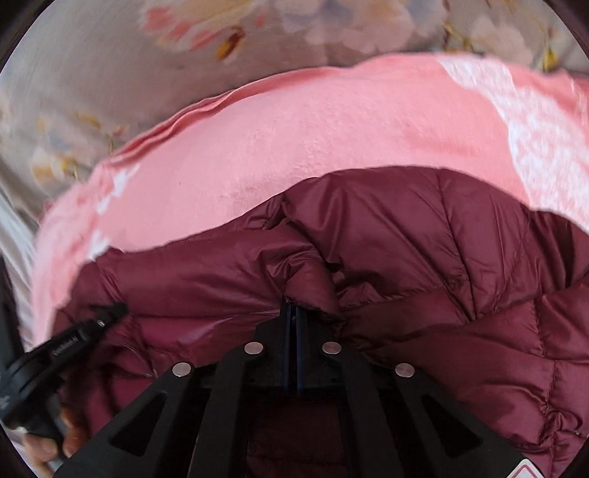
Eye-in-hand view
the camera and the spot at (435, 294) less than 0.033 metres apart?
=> No.
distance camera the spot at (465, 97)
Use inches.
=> 5.9 inches.
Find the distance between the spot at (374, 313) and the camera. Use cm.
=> 8.8 centimetres.
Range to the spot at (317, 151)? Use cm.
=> 15.9 centimetres.
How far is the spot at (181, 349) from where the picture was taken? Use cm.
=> 12.2 centimetres.
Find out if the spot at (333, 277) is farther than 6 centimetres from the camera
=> Yes.
